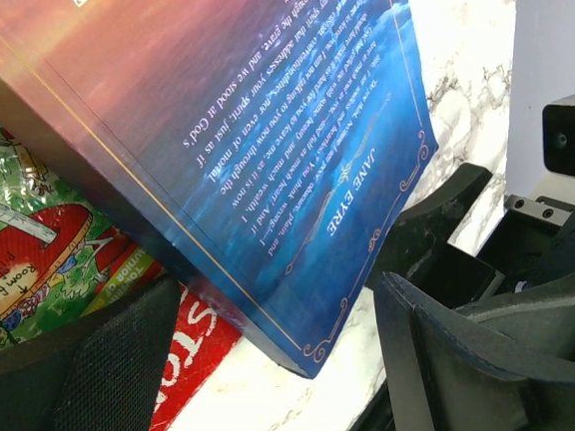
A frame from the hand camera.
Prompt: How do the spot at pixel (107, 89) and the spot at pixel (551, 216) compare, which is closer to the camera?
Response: The spot at pixel (107, 89)

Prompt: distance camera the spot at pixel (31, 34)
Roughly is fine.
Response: Roughly 84 mm

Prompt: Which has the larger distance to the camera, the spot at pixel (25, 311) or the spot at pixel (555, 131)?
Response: The spot at pixel (555, 131)

